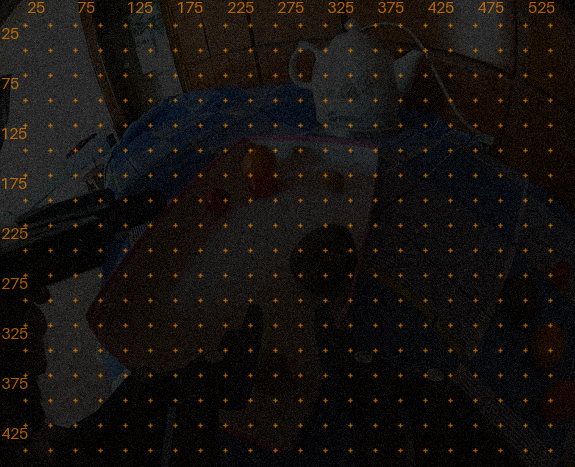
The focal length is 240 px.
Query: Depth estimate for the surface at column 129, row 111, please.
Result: The camera is 292.7cm from the surface at column 129, row 111.
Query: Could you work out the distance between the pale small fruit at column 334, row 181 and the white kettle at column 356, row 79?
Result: About 18.0cm, straight-line.
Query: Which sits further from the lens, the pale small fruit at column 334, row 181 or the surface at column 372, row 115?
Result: The surface at column 372, row 115 is farther.
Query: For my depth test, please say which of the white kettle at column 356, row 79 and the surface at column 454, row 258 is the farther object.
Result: The white kettle at column 356, row 79 is the farther one.
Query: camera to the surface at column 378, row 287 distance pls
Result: That's 16.3cm.
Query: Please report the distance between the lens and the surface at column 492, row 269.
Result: About 16.2cm.
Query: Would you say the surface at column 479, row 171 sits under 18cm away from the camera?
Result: no
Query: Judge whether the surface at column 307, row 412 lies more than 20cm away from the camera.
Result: no
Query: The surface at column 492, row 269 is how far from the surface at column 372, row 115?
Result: Looks like 26.7cm.
